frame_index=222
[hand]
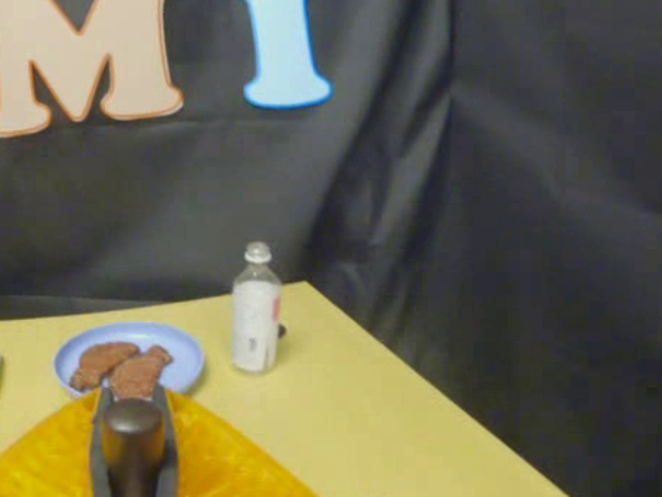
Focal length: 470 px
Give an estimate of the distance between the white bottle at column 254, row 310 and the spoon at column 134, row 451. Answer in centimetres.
49.0 centimetres
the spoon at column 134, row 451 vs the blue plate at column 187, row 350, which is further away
the blue plate
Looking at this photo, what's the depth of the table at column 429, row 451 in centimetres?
49.0 centimetres
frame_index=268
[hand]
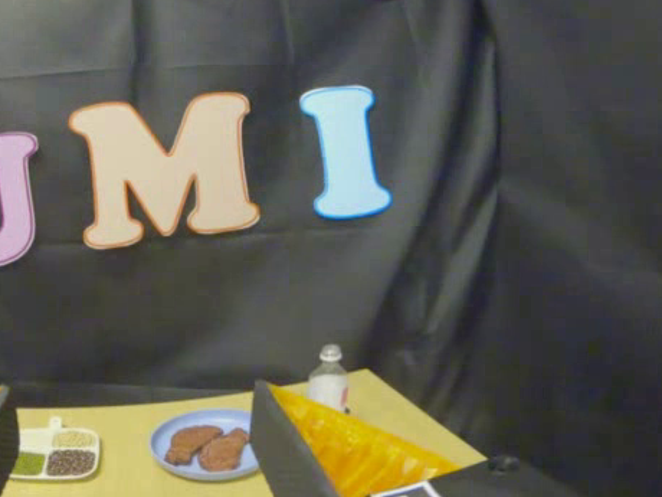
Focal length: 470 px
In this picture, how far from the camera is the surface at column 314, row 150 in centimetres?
96.2 centimetres
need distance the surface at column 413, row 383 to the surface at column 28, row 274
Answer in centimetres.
95.0 centimetres
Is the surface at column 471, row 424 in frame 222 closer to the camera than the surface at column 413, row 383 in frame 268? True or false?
true
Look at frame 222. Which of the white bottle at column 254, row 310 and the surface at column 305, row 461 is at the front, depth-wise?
the surface at column 305, row 461
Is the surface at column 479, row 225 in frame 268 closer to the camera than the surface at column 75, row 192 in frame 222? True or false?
false
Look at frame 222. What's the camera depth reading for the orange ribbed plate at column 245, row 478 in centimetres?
9.5 centimetres
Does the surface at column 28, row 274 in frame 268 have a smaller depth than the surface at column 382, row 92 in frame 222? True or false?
true
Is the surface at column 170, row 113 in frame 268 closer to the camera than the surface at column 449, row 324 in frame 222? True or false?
true
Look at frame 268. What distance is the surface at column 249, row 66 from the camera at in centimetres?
88.8 centimetres
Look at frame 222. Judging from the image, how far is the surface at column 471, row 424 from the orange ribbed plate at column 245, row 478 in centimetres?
51.7 centimetres
